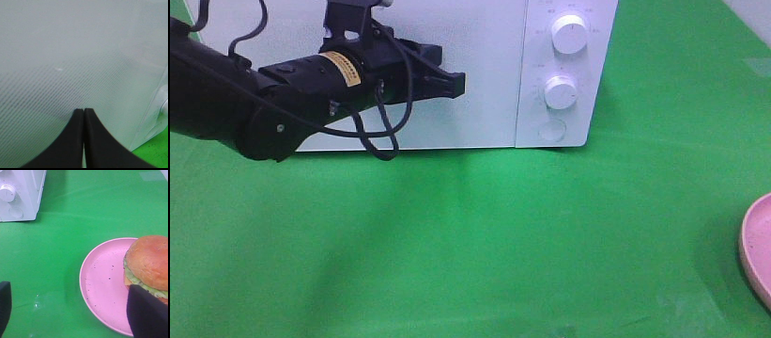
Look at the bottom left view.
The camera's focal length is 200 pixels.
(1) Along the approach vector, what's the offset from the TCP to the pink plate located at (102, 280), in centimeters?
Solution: approx. 24.8 cm
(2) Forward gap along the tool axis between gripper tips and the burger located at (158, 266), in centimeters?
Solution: approx. 17.4 cm
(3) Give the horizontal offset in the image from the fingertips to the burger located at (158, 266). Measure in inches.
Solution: 5.5 in to the right
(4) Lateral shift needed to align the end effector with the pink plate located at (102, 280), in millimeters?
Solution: 69 mm to the right
